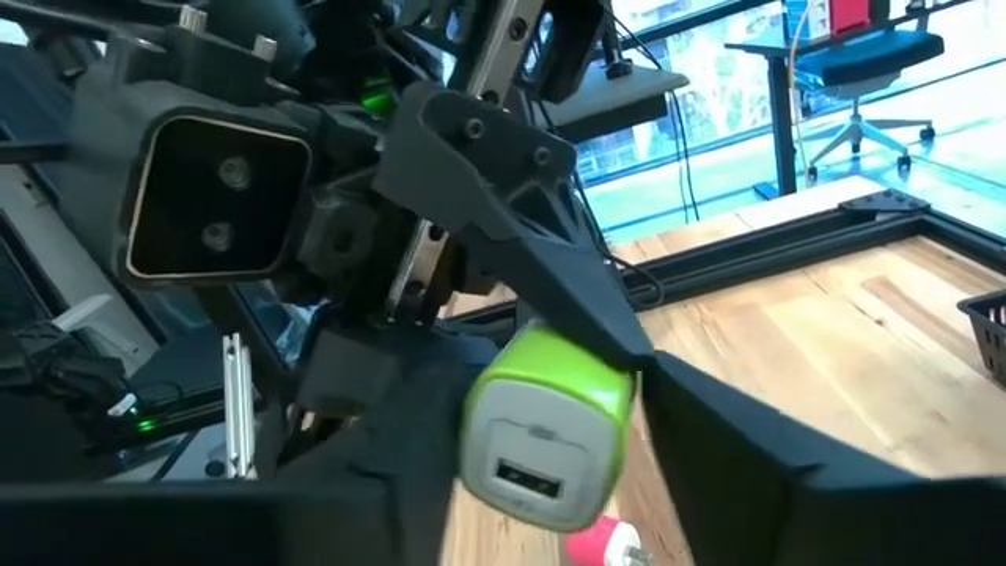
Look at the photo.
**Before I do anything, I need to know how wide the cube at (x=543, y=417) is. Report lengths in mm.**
about 29 millimetres

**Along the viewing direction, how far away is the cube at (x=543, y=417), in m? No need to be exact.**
about 0.09 metres

